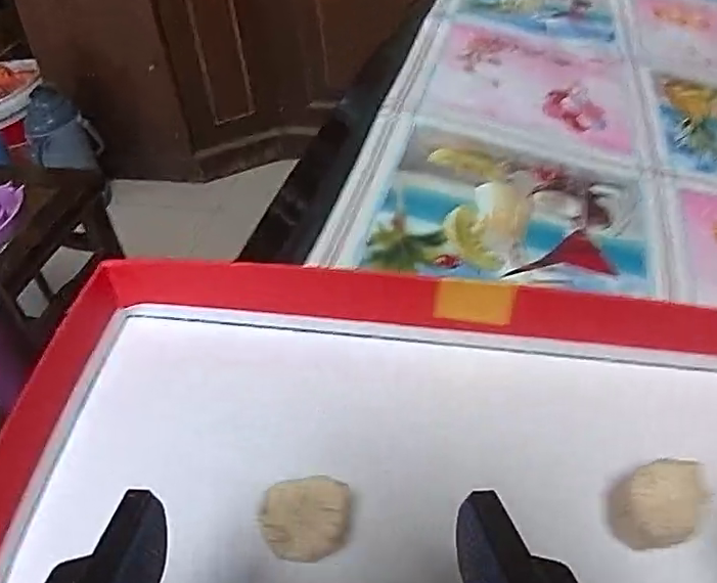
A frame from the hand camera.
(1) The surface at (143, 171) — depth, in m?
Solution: 1.611 m.
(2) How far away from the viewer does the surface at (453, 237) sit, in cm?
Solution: The camera is 26.6 cm from the surface at (453, 237).
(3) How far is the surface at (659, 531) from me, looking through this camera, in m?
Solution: Roughly 0.149 m.
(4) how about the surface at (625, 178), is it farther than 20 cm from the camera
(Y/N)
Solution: Y
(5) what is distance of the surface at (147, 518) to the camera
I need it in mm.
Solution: Around 102 mm.
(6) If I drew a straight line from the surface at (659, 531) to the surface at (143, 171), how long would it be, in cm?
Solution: Straight line: 164.9 cm.
